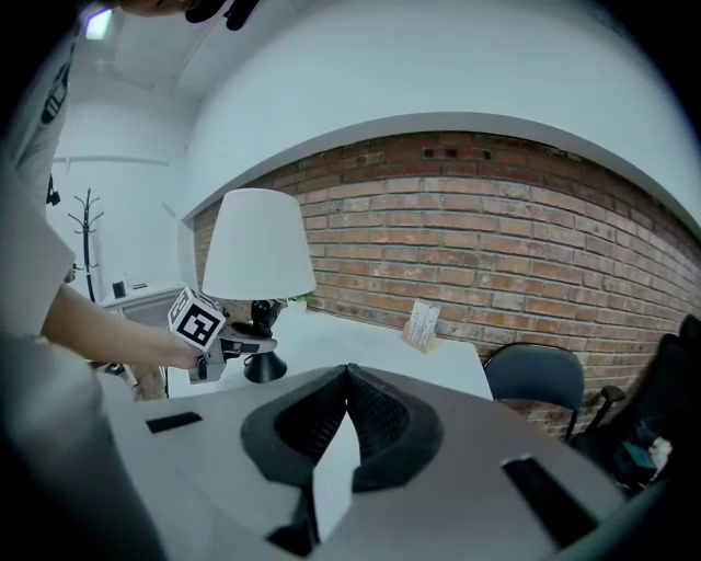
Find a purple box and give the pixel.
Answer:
There isn't a purple box in this view.
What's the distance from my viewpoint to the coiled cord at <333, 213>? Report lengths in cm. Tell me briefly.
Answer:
This photo doesn't show any coiled cord.
